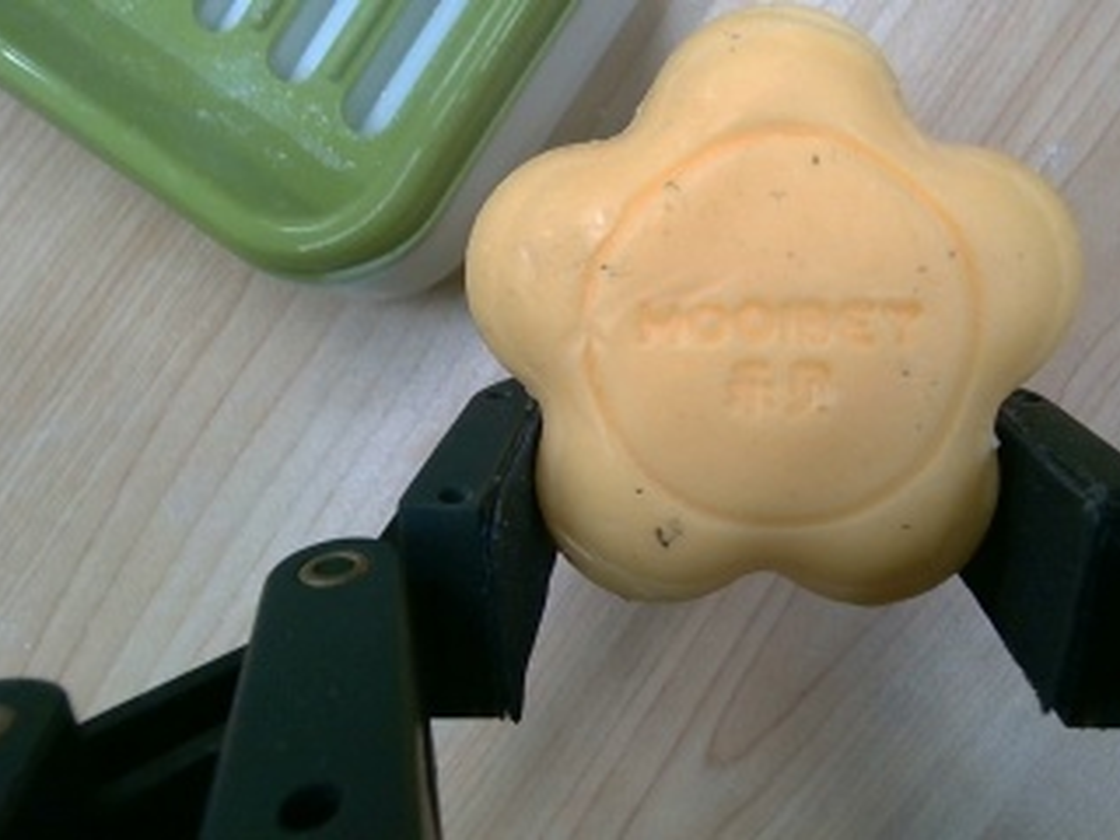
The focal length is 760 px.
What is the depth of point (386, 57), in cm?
13.6
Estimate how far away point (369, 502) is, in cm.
14.7
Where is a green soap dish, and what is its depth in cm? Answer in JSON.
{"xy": [323, 120], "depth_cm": 13.5}
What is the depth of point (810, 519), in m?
0.067
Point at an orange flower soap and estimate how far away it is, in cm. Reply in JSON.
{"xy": [775, 278], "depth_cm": 6.2}
